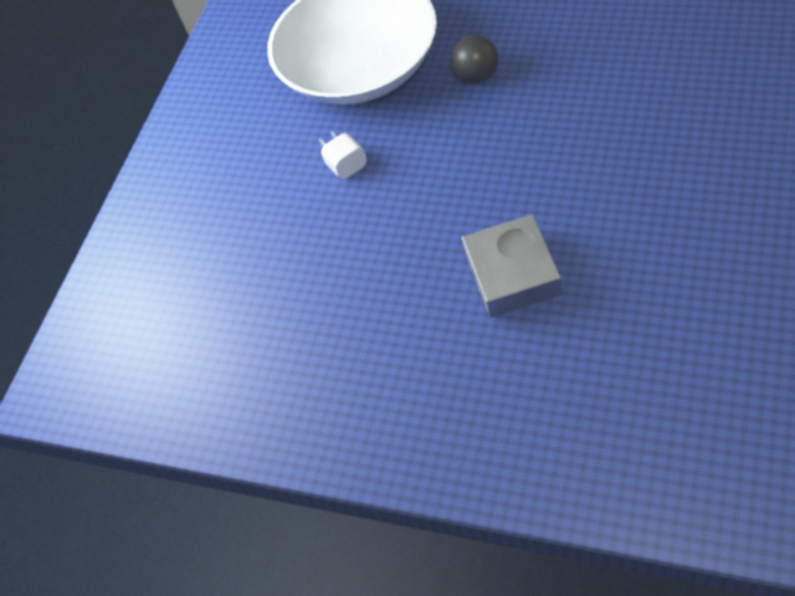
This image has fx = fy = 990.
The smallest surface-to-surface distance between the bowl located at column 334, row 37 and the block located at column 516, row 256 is 17.4 centimetres.
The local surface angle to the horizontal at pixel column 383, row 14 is 43°.
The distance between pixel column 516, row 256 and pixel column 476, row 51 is 21.7 centimetres.
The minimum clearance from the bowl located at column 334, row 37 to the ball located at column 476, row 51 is 2.1 centimetres.
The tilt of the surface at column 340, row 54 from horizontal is 1°.
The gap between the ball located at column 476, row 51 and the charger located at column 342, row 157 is 11.6 centimetres.
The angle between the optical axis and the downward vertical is 35°.
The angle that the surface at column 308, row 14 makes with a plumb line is 31°.
